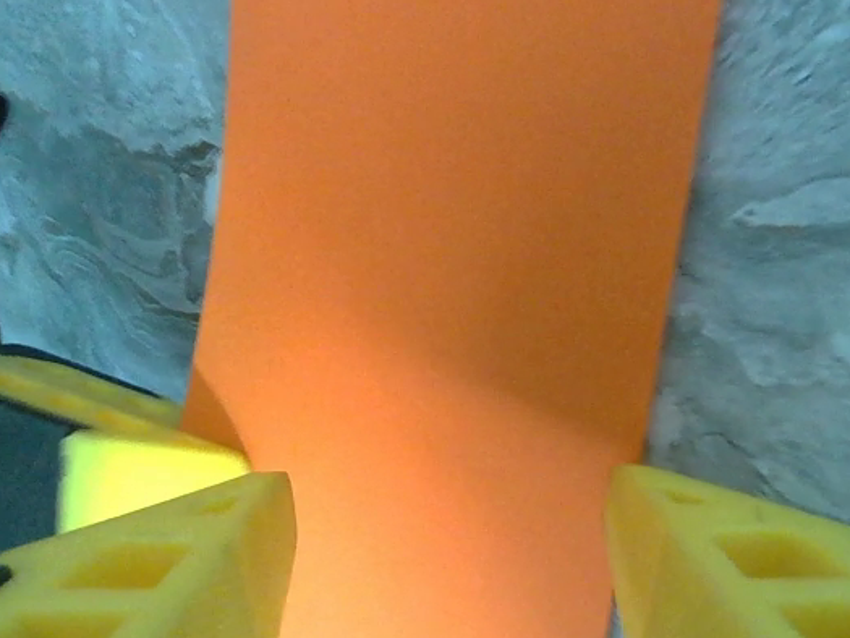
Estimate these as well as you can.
To line the gripper up with the orange sheet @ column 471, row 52 in its own frame, it must move 5.9 cm up.
The side-to-side move that centers the gripper on the orange sheet is 0.4 cm right.
The depth of the orange sheet is 10.2 cm.
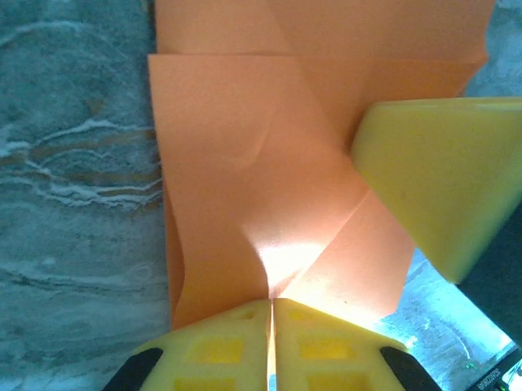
To line the gripper up with the orange sheet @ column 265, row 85 in its own frame, it must move 6.4 cm up.
The depth of the orange sheet is 6.3 cm.
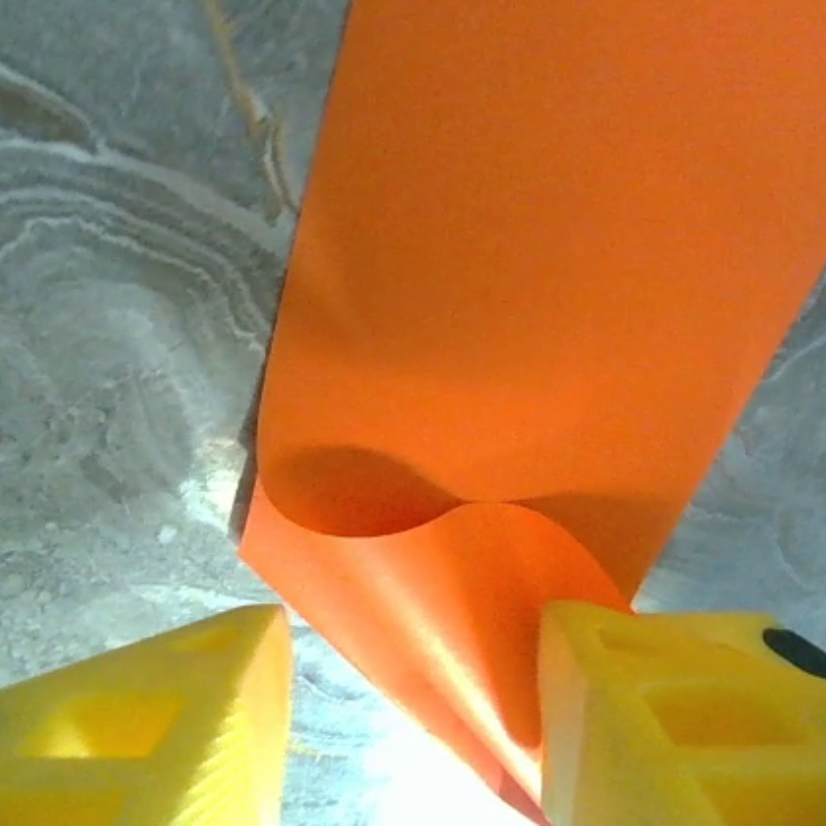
To line the gripper up with the orange sheet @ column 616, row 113 in its own frame, it must move 5.6 cm up.
The depth of the orange sheet is 10.6 cm.
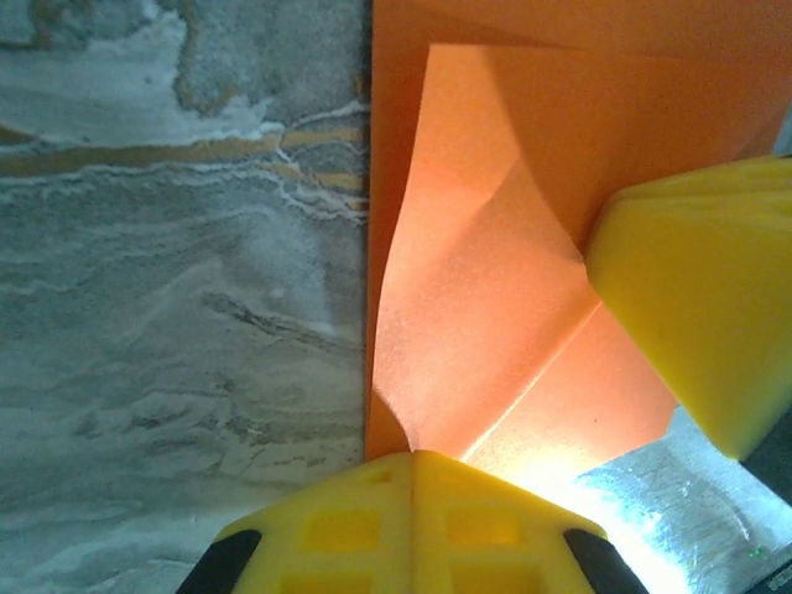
To line the gripper up with the orange sheet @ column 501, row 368 in its own frame, it must move 2.0 cm up.
The depth of the orange sheet is 9.3 cm.
